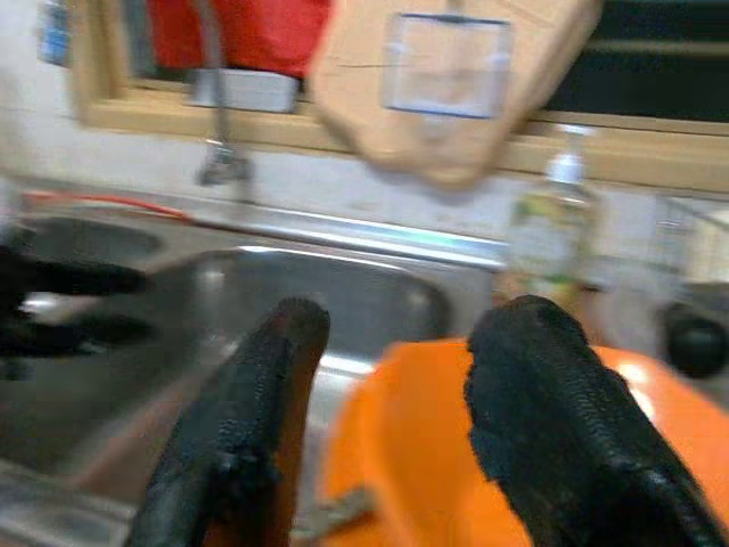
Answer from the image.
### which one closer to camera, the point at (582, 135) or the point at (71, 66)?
the point at (582, 135)

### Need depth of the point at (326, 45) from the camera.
~57.5 cm

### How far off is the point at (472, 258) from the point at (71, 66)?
~69.2 cm

